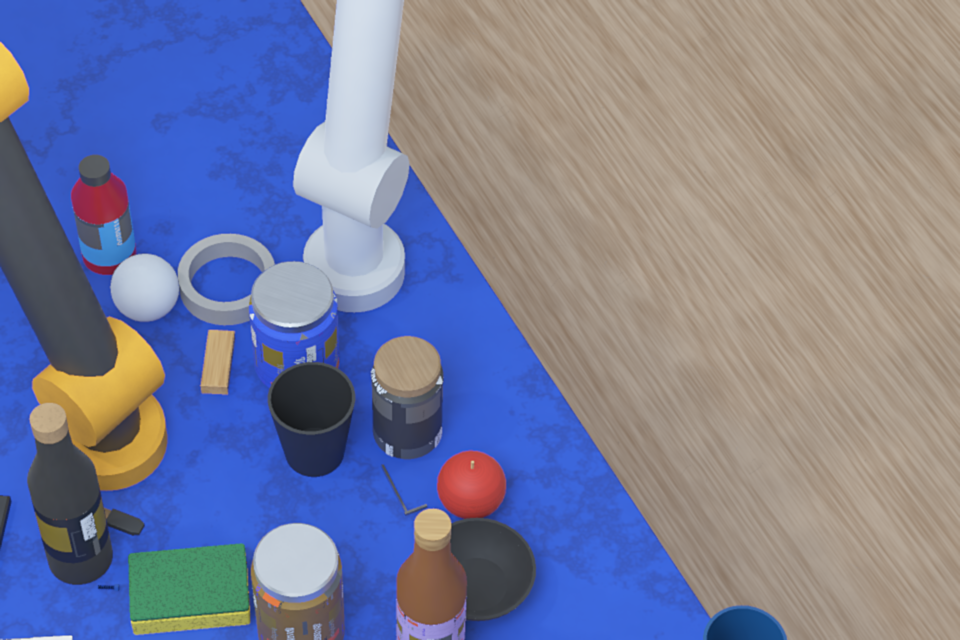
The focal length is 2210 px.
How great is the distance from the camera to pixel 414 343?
6.713ft

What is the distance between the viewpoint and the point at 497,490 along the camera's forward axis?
6.699 ft

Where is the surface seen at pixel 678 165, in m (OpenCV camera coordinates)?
(0.289, -0.225, 3.218)

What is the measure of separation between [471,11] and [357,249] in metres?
1.296

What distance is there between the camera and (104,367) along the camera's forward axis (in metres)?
1.986

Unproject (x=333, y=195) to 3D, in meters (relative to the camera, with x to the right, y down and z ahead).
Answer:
(-0.138, -0.118, 2.089)

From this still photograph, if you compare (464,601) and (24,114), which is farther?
(24,114)

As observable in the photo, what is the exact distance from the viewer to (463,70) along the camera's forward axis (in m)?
3.317

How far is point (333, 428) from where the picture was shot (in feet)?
6.629

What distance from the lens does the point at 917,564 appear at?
283.3 cm

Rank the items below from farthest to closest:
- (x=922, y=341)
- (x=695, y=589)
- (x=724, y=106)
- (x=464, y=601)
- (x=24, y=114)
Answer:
(x=724, y=106), (x=922, y=341), (x=695, y=589), (x=24, y=114), (x=464, y=601)

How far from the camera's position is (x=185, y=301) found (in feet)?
7.230

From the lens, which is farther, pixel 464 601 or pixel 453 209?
pixel 453 209

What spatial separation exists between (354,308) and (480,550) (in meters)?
0.302

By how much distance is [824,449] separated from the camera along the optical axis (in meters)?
2.933

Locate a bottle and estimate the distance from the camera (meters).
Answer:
(67,501), 1.910 meters

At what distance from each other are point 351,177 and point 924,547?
3.683 ft

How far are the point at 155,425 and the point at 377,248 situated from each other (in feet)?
0.928
